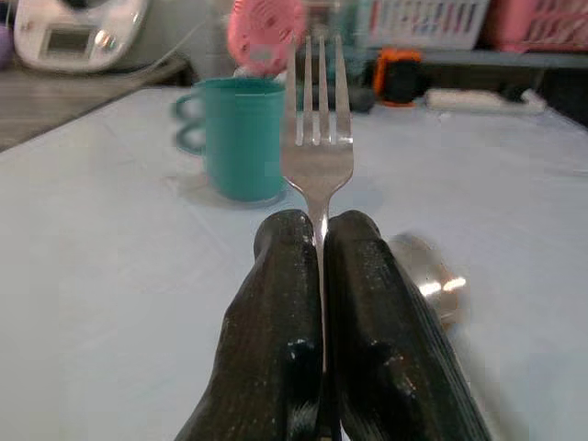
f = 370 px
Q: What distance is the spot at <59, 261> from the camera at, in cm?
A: 23.4
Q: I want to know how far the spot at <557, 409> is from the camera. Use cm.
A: 15.4
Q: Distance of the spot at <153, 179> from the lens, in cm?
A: 34.5
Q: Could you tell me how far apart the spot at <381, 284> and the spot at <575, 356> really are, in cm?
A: 17.7
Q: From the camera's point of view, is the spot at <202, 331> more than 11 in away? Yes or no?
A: No.
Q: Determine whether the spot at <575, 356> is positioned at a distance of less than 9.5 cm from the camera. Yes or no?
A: No.
